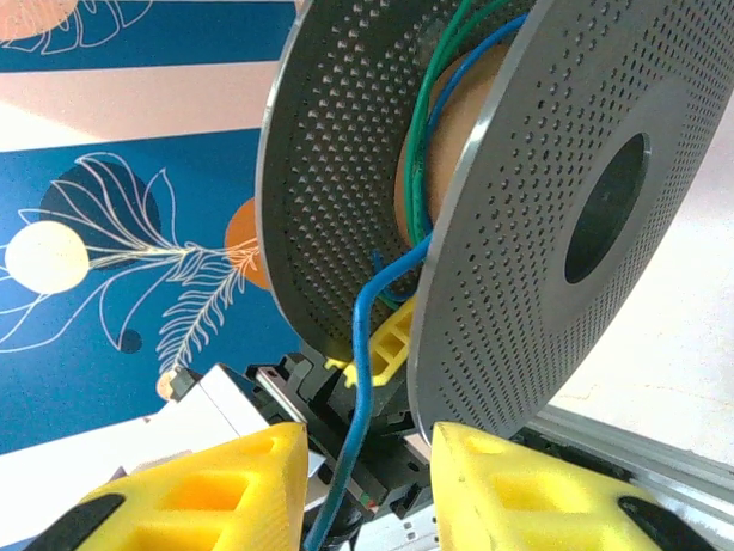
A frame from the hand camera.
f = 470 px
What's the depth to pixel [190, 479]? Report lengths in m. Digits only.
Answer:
0.071
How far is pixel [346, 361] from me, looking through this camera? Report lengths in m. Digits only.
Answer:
0.209
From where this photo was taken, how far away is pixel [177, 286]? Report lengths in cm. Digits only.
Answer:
72.0
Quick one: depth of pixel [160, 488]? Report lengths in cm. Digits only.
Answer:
6.6
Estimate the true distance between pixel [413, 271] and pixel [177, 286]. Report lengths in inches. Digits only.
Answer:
23.6
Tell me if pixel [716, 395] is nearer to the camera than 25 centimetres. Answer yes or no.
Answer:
No.
